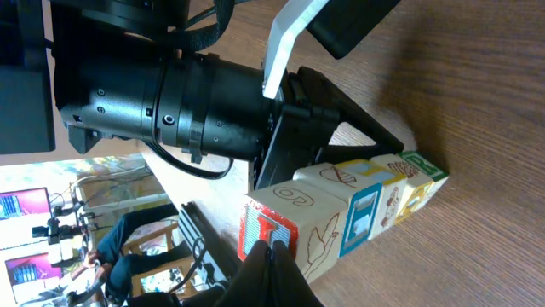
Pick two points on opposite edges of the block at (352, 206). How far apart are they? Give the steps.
True size ~ 4.1 cm
Opposite edges: (327, 163), (369, 235)
Size in the image = sqrt((369 - 327)**2 + (235 - 163)**2) = 83 px
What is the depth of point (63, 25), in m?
0.129
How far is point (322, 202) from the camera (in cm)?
10.9
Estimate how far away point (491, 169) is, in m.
0.169
